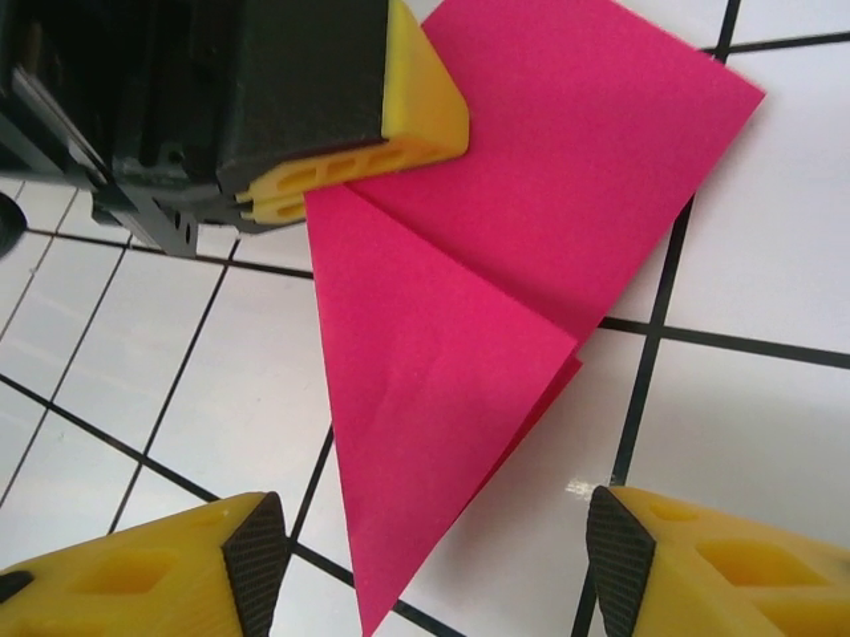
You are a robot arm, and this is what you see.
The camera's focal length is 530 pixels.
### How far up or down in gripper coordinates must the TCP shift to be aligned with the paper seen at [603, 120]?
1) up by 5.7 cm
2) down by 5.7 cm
1

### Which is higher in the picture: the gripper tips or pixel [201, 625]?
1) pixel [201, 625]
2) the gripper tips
2

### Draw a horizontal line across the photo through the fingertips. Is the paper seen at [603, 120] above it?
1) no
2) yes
2

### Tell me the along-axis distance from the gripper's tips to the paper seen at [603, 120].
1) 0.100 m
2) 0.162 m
1

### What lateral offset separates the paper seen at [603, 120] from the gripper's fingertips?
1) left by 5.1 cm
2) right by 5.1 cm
2

